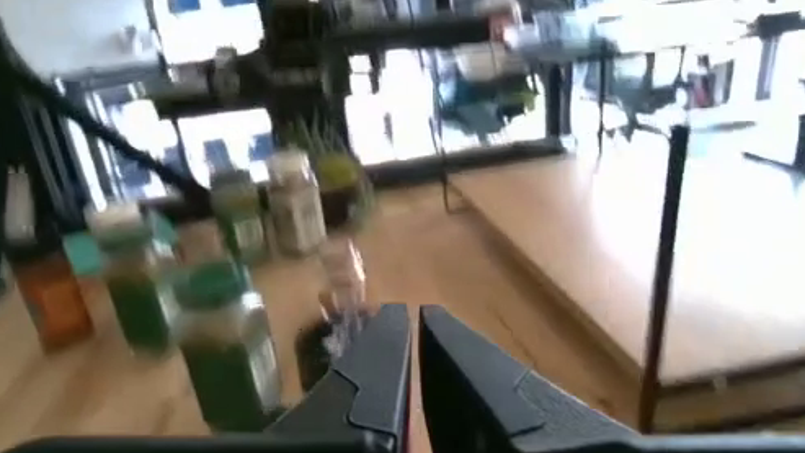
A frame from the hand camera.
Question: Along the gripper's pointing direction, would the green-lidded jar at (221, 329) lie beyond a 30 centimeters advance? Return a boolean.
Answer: false

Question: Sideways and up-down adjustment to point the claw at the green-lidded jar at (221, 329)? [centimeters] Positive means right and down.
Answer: -9.2, 10.1

